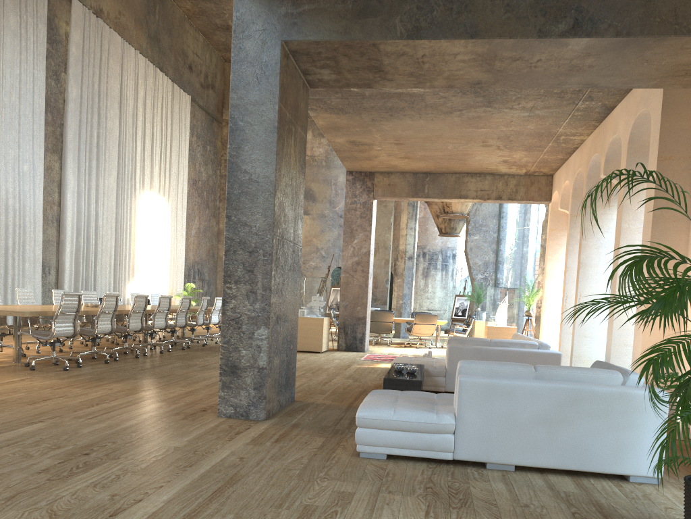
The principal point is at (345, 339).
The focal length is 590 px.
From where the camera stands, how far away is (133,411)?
17.6 feet

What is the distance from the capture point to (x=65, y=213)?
15808mm

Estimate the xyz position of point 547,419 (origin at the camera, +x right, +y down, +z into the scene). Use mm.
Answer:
(1350, 530, 3962)

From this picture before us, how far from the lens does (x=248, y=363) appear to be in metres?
5.24

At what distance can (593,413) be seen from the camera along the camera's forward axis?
392cm

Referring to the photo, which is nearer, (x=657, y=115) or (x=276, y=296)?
(x=276, y=296)

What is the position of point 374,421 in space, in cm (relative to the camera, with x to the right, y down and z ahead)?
(20, 56, 411)

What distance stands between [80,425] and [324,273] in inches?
879

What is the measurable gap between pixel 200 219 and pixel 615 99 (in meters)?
20.1

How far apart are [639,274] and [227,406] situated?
352 centimetres

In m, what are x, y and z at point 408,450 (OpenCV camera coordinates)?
(0.44, 0.77, 4.12)

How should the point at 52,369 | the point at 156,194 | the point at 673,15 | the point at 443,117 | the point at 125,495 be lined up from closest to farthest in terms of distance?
1. the point at 125,495
2. the point at 673,15
3. the point at 52,369
4. the point at 443,117
5. the point at 156,194

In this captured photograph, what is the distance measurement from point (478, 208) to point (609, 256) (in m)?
9.67

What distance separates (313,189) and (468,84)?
21152 mm

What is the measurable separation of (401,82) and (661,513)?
14.7 ft

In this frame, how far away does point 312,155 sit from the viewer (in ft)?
86.1

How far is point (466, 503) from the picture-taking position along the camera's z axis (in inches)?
130

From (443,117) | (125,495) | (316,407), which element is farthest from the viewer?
(443,117)

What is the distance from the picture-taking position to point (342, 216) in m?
26.8

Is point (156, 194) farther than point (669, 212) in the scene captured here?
Yes

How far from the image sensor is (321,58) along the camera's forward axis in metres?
5.35

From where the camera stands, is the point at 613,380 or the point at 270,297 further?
the point at 270,297

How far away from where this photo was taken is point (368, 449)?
4156 mm
